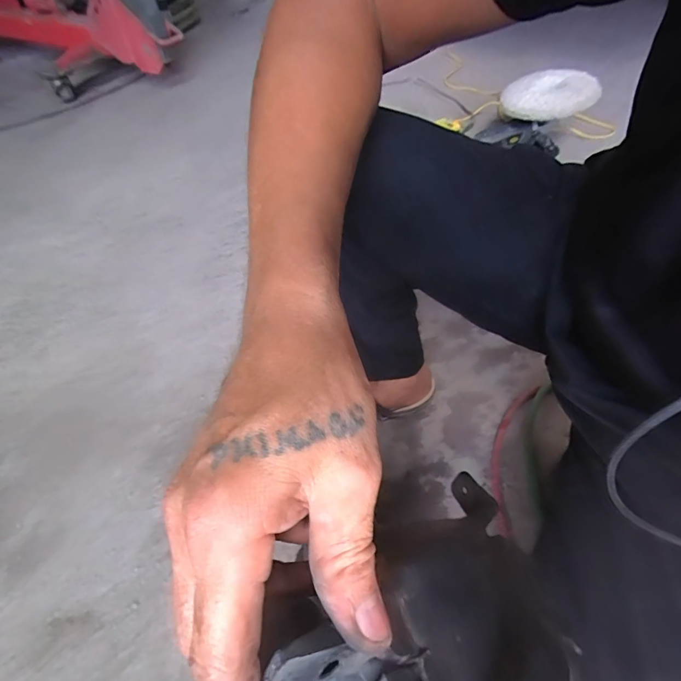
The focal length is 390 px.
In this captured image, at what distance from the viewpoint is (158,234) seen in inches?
39.79

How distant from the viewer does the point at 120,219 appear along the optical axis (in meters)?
1.05

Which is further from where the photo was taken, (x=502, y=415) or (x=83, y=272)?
(x=83, y=272)

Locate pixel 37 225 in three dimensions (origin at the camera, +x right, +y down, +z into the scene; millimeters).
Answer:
(-787, -298, 1019)

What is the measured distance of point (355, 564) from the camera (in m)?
0.14

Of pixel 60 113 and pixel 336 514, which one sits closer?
pixel 336 514

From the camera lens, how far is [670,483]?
318 mm

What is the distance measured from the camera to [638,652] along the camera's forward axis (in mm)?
270

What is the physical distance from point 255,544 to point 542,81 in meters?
1.34

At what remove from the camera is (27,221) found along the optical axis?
1.02m

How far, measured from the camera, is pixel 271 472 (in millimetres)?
127

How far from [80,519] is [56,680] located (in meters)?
0.20

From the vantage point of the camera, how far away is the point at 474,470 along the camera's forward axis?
0.61 meters

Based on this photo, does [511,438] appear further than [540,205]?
Yes

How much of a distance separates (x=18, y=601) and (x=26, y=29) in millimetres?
2302

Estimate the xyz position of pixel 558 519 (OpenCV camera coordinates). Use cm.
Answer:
(20.2, 16.6, 36.4)

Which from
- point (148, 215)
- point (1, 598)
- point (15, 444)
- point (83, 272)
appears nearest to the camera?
point (1, 598)

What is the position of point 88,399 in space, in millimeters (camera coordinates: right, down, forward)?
(-467, 109, 728)

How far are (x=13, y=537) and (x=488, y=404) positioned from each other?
0.78 meters

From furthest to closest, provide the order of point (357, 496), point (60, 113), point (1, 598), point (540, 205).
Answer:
point (60, 113) → point (1, 598) → point (540, 205) → point (357, 496)

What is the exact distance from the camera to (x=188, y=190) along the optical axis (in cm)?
110.7

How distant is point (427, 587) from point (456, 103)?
155.2cm

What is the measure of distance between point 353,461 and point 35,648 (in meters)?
0.66
